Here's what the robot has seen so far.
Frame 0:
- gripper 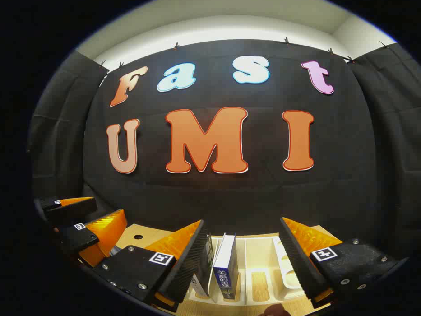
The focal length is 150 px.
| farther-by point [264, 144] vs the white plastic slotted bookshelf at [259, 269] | 9 inches |
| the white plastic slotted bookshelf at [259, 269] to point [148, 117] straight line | 35 inches |
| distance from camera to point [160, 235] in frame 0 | 26 inches |
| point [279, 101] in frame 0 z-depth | 22 inches |
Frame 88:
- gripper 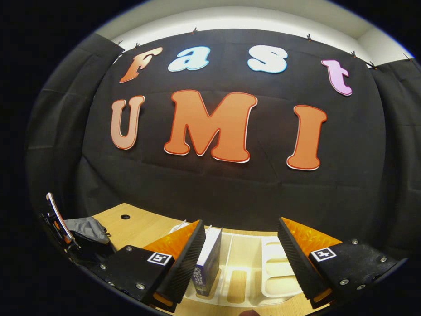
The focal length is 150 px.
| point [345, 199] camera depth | 19 inches |
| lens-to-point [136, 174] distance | 28 inches |
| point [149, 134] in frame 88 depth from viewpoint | 26 inches |
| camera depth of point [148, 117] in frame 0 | 26 inches |
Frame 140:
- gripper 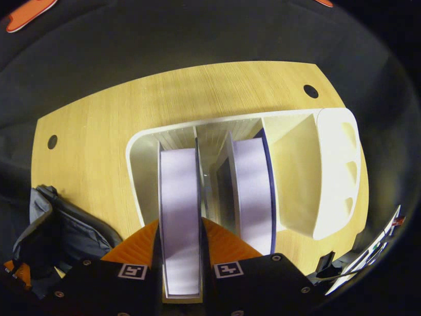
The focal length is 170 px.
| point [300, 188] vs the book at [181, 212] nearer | the book at [181, 212] |
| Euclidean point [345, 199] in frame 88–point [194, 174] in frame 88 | 31 inches |
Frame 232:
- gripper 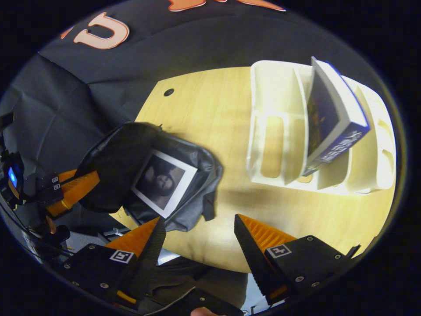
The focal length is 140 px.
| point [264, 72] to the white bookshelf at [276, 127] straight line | 7 inches |
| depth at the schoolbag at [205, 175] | 13 inches |
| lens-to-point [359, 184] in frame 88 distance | 17 inches |
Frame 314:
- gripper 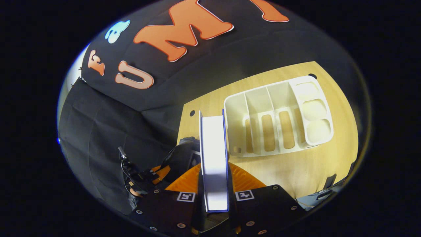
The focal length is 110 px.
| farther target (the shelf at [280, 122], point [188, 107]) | point [188, 107] |
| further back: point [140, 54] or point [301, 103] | point [140, 54] |
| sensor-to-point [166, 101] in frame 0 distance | 25 inches |
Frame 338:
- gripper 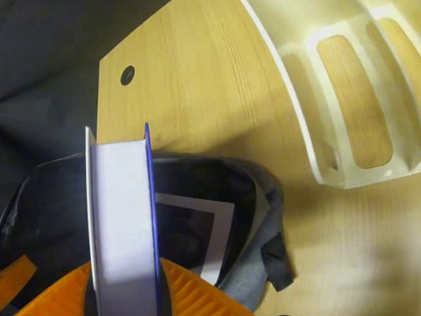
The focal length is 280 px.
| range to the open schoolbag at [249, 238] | 12 inches |
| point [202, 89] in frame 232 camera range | 20 inches |
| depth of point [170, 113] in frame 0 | 25 inches |
